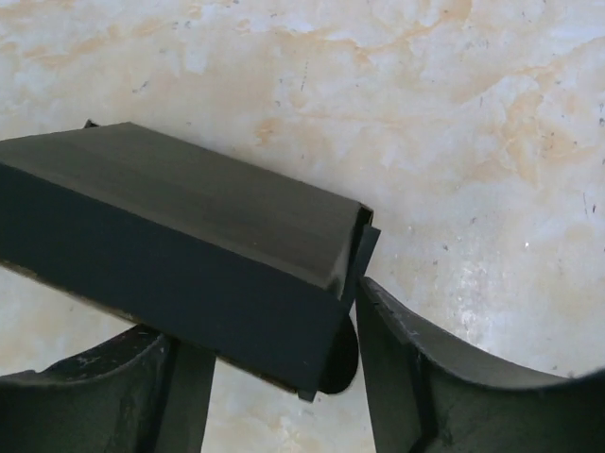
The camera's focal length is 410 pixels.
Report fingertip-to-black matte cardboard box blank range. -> 6 centimetres
